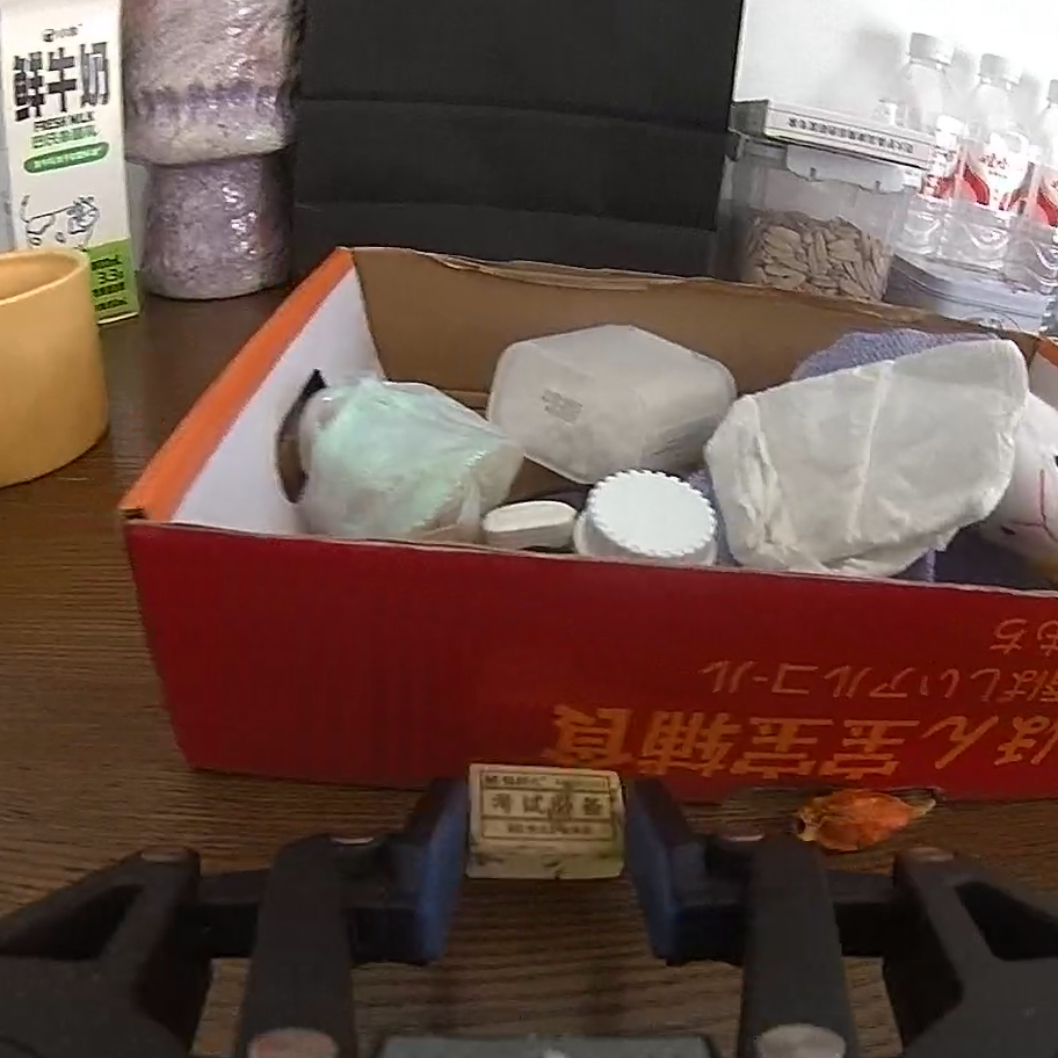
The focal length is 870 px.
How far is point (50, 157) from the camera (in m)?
0.38
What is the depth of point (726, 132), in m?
0.45
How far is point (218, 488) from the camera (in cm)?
19.3
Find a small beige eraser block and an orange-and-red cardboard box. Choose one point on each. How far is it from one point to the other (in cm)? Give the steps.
Small beige eraser block: at (538, 824), depth ≈ 14.0 cm
Orange-and-red cardboard box: at (306, 656), depth ≈ 17.0 cm
Gap in the image plane ≈ 5.3 cm
Depth gap = 17.0 - 14.0 = 3.0 cm
Total distance = sqrt(gap in the image plane^2 + depth gap^2) = sqrt(5.3^2 + 3.0^2) = 6.1 cm
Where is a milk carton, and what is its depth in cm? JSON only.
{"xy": [62, 59], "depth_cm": 35.8}
